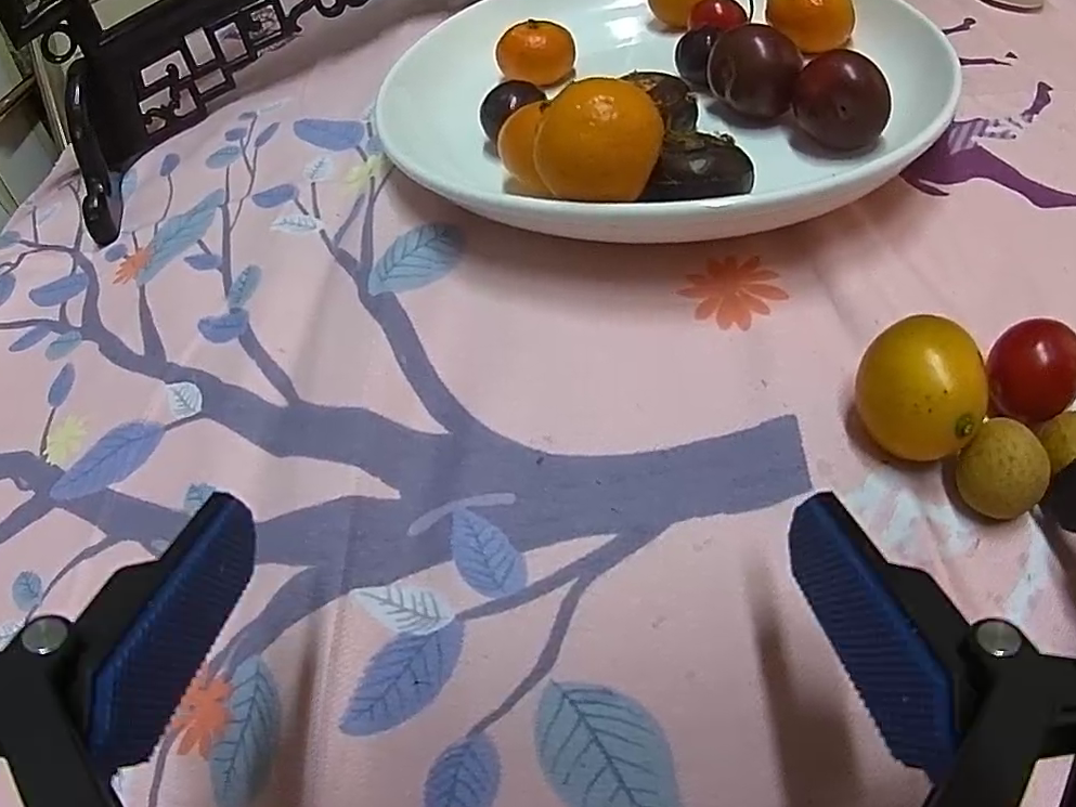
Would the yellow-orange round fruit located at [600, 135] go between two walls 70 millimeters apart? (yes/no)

yes

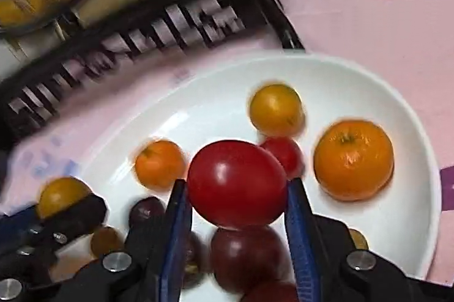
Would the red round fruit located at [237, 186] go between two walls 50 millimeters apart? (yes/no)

yes

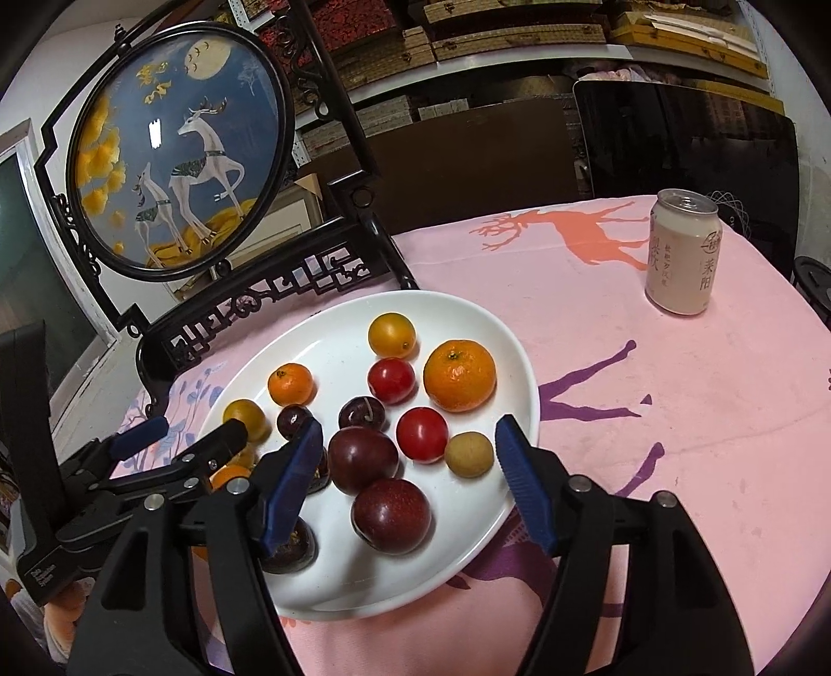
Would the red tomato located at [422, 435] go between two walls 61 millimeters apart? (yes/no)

yes

